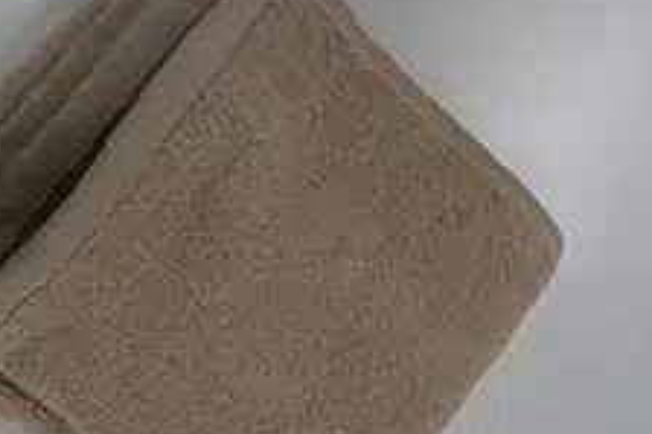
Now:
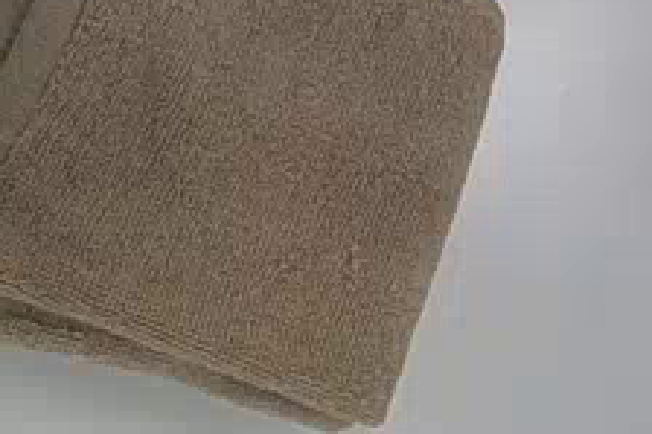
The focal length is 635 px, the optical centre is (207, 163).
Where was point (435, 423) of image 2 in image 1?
out of view
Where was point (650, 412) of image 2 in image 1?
out of view
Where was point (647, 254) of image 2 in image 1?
out of view
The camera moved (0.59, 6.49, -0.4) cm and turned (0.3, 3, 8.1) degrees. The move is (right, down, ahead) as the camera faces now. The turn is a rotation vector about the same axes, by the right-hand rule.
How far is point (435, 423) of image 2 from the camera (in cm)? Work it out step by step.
In image 1: out of view, so can't triangulate
Estimated depth ≈ 28.4 cm
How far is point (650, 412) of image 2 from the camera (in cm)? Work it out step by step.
In image 1: out of view, so can't triangulate
Estimated depth ≈ 32.1 cm
